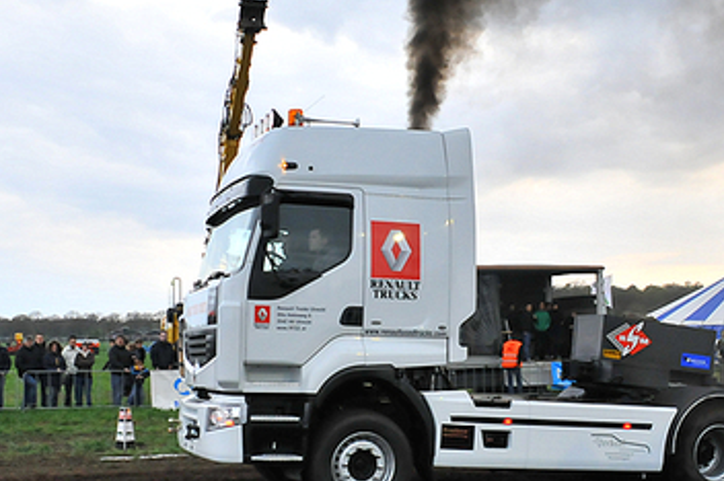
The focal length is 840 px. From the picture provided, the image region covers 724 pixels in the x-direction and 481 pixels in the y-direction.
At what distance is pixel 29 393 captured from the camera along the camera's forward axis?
17831mm

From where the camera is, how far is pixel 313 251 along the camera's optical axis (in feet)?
24.5

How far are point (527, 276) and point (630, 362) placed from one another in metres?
4.07

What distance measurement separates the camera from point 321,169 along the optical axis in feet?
25.1

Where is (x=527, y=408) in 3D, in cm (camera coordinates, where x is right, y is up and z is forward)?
(153, -156, 777)

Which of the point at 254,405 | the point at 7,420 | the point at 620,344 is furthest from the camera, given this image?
the point at 7,420

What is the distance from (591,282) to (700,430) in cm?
441

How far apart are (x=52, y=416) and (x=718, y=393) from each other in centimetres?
1280

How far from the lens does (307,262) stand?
292 inches

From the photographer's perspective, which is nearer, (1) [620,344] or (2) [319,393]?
(2) [319,393]

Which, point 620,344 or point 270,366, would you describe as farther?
point 620,344

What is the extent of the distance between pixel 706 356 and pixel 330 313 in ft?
14.0

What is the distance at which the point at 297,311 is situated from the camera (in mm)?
7311

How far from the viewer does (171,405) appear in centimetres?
1738

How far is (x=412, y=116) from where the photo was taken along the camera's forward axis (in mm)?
13597

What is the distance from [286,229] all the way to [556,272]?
20.6ft

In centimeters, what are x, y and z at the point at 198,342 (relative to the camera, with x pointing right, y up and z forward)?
(-153, -95, 768)

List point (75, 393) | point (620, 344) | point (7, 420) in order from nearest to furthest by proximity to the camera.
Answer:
point (620, 344)
point (7, 420)
point (75, 393)

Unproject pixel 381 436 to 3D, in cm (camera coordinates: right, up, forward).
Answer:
(17, -174, 731)

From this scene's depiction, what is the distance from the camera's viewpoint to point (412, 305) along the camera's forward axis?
7610 millimetres

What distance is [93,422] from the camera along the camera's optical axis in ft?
50.4

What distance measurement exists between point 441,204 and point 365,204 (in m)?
0.73
